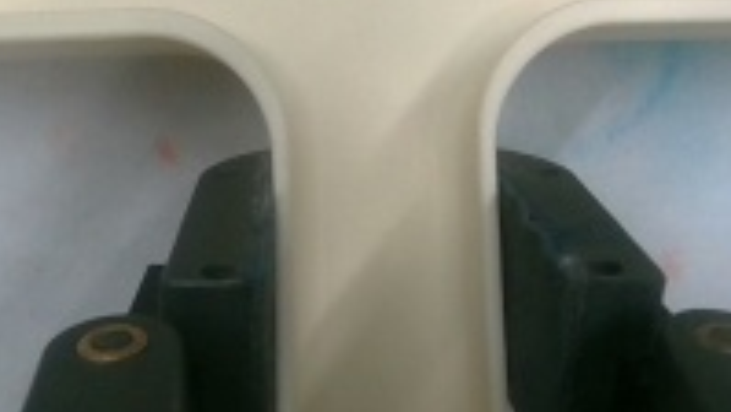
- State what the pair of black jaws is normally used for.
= Gripping and holding objects
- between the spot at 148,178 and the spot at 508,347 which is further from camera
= spot at 148,178
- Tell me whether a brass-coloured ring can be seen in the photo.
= Yes, a brass-coloured ring can be seen.
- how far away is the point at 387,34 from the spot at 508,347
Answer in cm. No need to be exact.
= 4
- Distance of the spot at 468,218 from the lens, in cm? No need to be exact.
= 10
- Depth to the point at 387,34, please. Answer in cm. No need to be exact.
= 10
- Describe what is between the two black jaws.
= A smooth, cream-coloured piece is between the two black jaws.
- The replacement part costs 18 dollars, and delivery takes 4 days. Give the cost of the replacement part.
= The replacement part costs 18 dollars.
